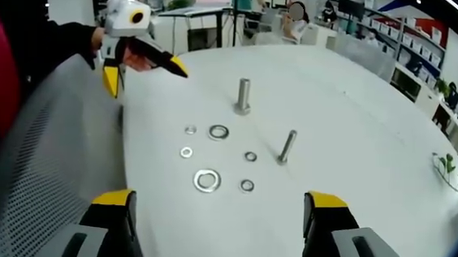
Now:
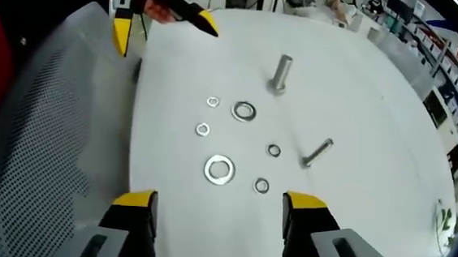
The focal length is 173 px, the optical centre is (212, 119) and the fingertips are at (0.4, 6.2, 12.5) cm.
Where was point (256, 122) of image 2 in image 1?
[230, 138]
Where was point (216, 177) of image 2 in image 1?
[205, 187]
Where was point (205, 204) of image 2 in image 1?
[201, 210]
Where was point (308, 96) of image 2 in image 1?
[272, 109]
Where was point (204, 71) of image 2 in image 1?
[179, 107]
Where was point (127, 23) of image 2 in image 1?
[115, 70]
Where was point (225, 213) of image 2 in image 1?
[218, 214]
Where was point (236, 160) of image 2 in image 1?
[220, 170]
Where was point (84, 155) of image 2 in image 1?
[83, 185]
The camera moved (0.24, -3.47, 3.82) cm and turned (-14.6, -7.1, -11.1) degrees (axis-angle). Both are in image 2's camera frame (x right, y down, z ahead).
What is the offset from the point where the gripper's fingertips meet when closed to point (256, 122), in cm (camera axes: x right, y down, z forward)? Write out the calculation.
Same point in image 1: (230, 138)
Lens distortion: small
Corrected for the turn = (230, 138) rotated by (14.6, 7.1, 11.1) degrees = (252, 99)
Disparity in y = 99 − 122 = -23 px
Pixels from centre = 99 − 119 = -20 px
Depth = (focal length × move down − pixels from centre × move ahead) / disparity = (173 × (-3.47) − (-20) × 3.82) / (-23) = (-600.31 − (-76.4)) / (-23) = -523.91 / (-23) = 22.8 cm
Right of the camera = (x − centre x) × depth / focal length = (256 − 212) × 22.8 / 173 = 5.8 cm
Down from the camera = (y − centre y) × depth / focal length = (122 − 119) × 22.8 / 173 = 0.4 cm
From the fingertips = (right, down, depth) − fingertips = (5.8, 0.4, 22.8) − (0.4, 6.2, 12.5) = (5.4, -5.8, 10.3) cm
Between the fingers? no
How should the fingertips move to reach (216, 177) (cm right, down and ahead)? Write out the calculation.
Same point in image 1: (205, 187)
Lens distortion: small
Corrected for the turn = (205, 187) rotated by (14.6, 7.1, 11.1) degrees = (218, 140)
Disparity in y = 140 − 177 = -37 px
Pixels from centre = 140 − 119 = 21 px
Depth = (focal length × move down − pixels from centre × move ahead) / disparity = (173 × (-3.47) − 21 × 3.82) / (-37) = (-600.31 − 80.22) / (-37) = -680.53 / (-37) = 18.4 cm
Right of the camera ≈ 0.4 cm
Down from the camera ≈ 6.5 cm
From the fingertips = (right, down, depth) − fingertips = (0.4, 6.5, 18.4) − (0.4, 6.2, 12.5) = (0.0, 0.3, 5.9) cm
Between the fingers? no
